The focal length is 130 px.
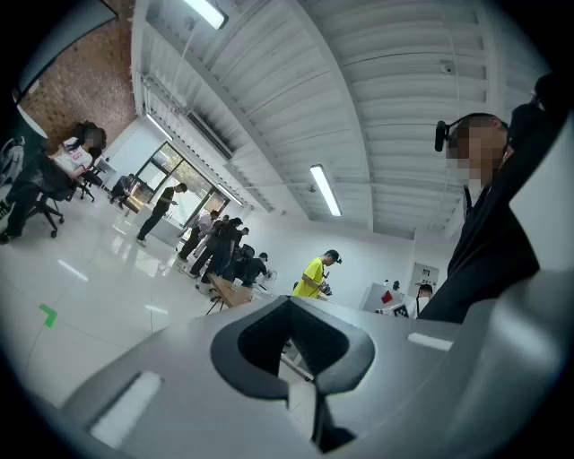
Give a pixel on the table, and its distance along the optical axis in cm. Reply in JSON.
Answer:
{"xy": [230, 292], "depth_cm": 90.6}

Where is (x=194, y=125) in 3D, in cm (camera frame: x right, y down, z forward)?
(-198.0, -213.3, 211.2)

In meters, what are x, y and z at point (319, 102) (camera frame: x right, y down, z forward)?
(0.400, -1.538, 1.296)

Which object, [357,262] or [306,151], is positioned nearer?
[306,151]

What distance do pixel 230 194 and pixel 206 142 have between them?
2.339 m

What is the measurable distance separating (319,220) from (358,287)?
6.464 feet

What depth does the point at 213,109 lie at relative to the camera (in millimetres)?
1975

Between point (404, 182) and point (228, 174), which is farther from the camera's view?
point (228, 174)

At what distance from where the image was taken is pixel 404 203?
6.141ft

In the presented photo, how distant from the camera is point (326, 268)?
2.830 metres

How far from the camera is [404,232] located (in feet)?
7.676

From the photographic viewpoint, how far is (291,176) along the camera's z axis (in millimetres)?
2916

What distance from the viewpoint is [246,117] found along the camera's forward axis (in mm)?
1906

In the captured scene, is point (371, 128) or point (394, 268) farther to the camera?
point (394, 268)

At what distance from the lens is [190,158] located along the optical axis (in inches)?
156.26

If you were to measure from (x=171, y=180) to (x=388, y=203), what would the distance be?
20.775 ft

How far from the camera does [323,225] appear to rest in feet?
11.545

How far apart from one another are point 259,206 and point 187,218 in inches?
112.95
